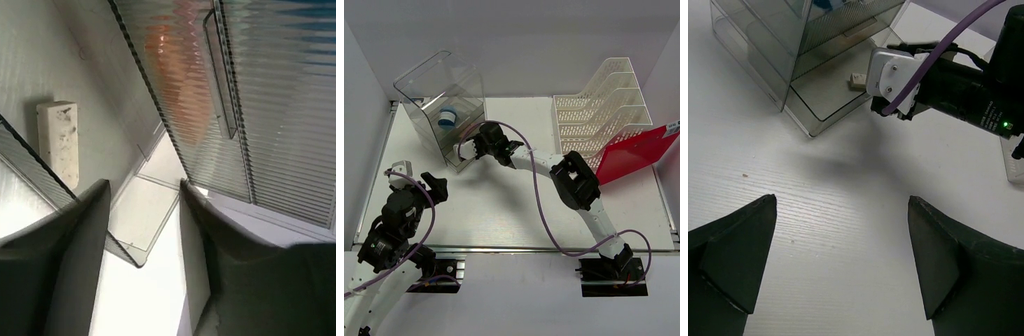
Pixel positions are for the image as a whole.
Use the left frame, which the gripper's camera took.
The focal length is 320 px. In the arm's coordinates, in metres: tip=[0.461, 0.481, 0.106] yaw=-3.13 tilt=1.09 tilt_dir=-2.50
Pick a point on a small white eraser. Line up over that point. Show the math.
Small white eraser: pixel (58, 145)
Where the gripper would land: (46, 157)
Error right in the image ≈ 0.008 m
Error up in the image ≈ 0.006 m
Image right, in the arm's axes = (cos(yaw), sin(yaw)) = (cos(-3.13), sin(-3.13)) = (-1.000, -0.012)
Image up, in the arm's axes = (-sin(yaw), cos(yaw)) = (0.012, -1.000)
Move = error right * image right + error up * image up = 0.008 * (-1.000, -0.012) + 0.006 * (0.012, -1.000) = (-0.008, -0.006) m
Goal = tip + move = (0.461, 0.481) + (-0.008, -0.006) = (0.453, 0.475) m
Length of the move = sqrt((-0.008)^2 + (-0.006)^2) = 0.010 m
Lined up to begin with (within 0.02 m)? 0.010 < 0.02, so yes
